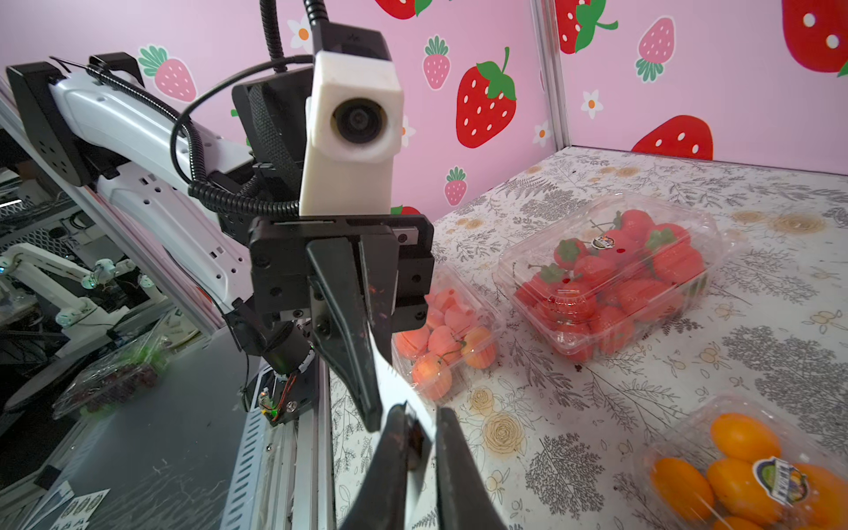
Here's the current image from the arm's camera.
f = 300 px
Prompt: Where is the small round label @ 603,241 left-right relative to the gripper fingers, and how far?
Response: 7.9 inches to the right.

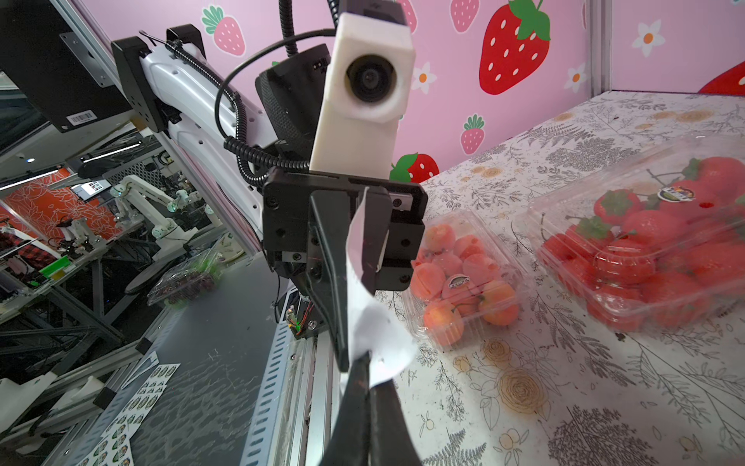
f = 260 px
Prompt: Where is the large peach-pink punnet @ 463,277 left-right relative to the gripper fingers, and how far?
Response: 4.3 inches to the right.

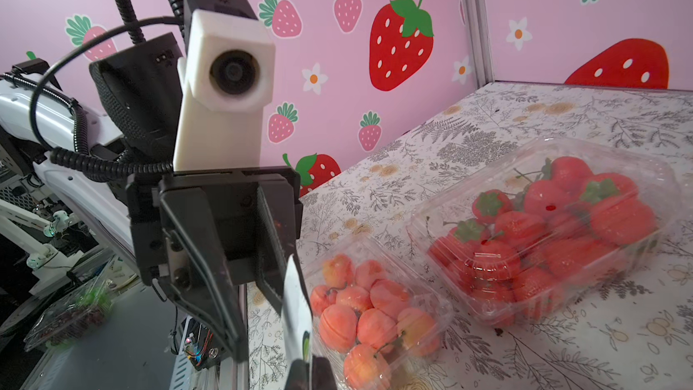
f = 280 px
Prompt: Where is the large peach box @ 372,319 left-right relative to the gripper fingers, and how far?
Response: 2.7 inches to the right.

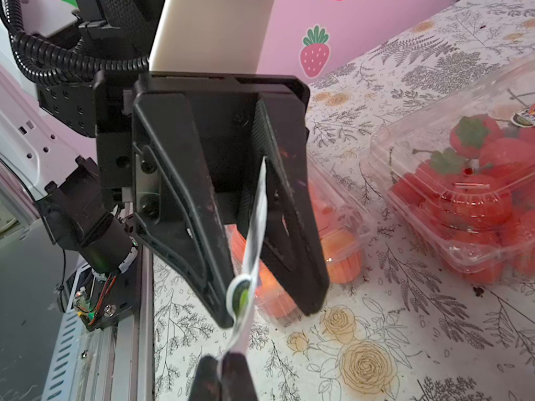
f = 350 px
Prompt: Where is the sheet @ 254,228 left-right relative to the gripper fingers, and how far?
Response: 0.5 inches to the right.

